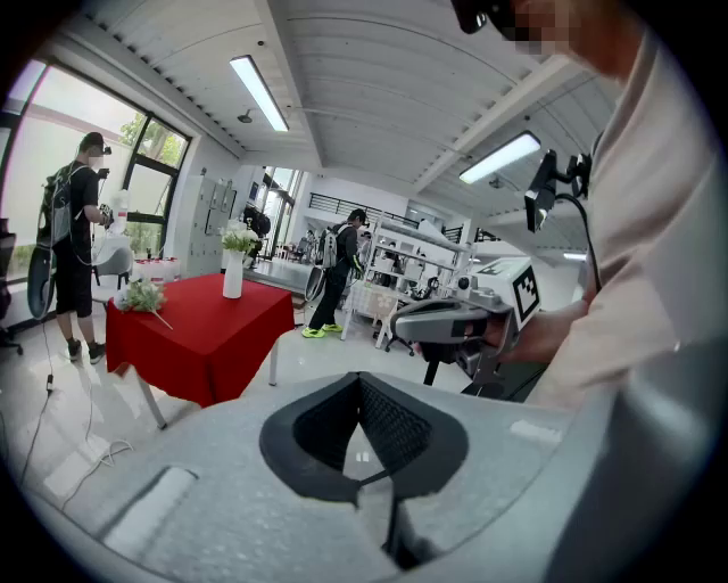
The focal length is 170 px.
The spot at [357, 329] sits 279 centimeters from the camera.
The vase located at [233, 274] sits 74 centimeters from the camera.
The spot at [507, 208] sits 270 centimeters from the camera.
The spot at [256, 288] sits 102 centimeters from the camera.
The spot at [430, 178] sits 246 centimeters from the camera.
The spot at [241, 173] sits 311 centimeters from the camera.
